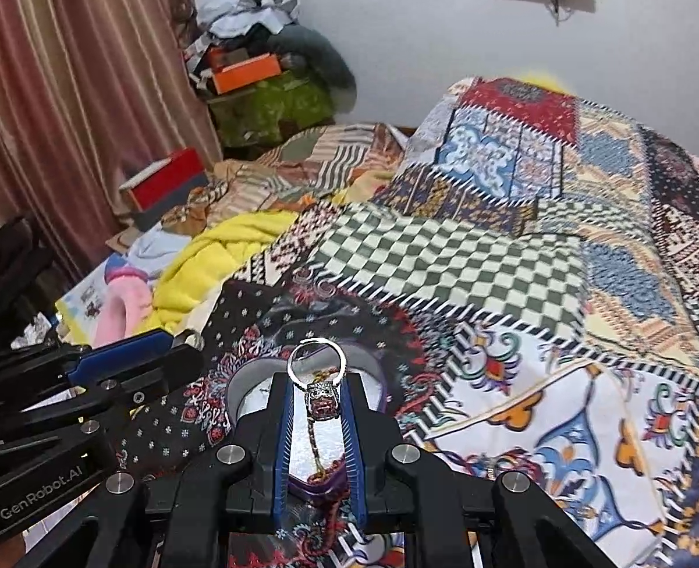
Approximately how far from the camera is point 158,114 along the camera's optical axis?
4.664 feet

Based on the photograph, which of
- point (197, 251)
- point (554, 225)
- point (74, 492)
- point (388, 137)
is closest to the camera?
point (74, 492)

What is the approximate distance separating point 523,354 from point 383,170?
0.52 meters

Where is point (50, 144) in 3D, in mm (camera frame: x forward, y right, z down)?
(1069, -1266, -632)

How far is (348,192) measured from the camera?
593 mm

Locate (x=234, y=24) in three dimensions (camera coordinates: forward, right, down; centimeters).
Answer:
(121.2, -46.3, -114.8)

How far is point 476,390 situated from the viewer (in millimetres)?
227

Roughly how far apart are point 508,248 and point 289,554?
289mm

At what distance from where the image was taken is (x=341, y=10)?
1.28 metres

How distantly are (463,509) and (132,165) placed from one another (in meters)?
1.85

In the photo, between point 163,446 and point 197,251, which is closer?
point 163,446

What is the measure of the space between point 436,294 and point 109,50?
5.986 ft

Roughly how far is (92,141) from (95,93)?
0.792 ft

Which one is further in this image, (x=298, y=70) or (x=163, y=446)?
(x=298, y=70)

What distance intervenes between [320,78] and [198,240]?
1.37m

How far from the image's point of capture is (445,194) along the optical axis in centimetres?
50.5

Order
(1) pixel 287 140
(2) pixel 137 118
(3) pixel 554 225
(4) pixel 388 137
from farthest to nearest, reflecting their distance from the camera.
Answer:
(2) pixel 137 118 > (1) pixel 287 140 > (4) pixel 388 137 > (3) pixel 554 225

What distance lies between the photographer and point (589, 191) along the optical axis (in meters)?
0.46

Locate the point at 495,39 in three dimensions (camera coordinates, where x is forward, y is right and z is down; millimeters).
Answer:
(1067, 587, -936)

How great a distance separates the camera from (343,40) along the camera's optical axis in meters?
1.39

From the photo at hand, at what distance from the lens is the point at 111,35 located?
1103mm

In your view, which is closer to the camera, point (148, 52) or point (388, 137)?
point (388, 137)

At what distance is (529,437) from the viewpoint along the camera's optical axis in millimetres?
192
